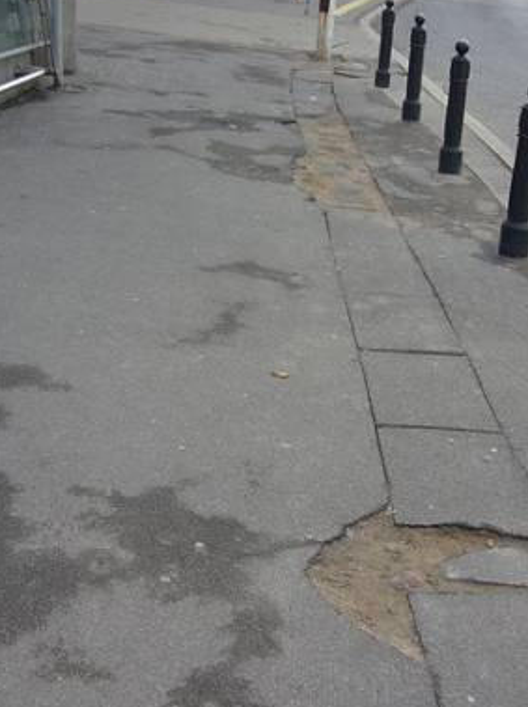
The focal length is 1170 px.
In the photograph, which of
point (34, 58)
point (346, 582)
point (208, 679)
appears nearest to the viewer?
point (208, 679)

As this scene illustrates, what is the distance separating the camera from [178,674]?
121 inches

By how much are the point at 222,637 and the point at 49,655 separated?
0.48 meters

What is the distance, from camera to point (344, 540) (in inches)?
152

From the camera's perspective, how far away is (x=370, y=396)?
5.02m

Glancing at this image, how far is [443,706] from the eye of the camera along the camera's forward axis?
305 centimetres

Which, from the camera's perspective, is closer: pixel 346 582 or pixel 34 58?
pixel 346 582

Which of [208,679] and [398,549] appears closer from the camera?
[208,679]

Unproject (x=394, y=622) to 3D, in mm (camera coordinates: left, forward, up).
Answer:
(-386, 3452, -793)

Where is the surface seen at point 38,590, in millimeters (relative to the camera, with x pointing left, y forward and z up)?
(654, 3418, -688)

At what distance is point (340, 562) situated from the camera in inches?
147

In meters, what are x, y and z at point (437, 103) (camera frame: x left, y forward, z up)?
(-2.09, 14.09, 3.01)

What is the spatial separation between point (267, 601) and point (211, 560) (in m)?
0.28

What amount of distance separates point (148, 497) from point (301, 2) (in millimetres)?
24645

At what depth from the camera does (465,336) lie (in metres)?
5.94

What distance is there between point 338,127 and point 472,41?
11522 millimetres

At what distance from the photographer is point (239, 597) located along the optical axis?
3464mm

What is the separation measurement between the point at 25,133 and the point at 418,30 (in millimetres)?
4322

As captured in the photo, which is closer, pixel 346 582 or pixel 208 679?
pixel 208 679

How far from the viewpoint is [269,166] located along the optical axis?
9417 millimetres

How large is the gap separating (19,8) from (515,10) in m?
22.9

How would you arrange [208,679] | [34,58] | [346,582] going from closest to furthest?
[208,679] < [346,582] < [34,58]

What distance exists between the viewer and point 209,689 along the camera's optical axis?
3029mm
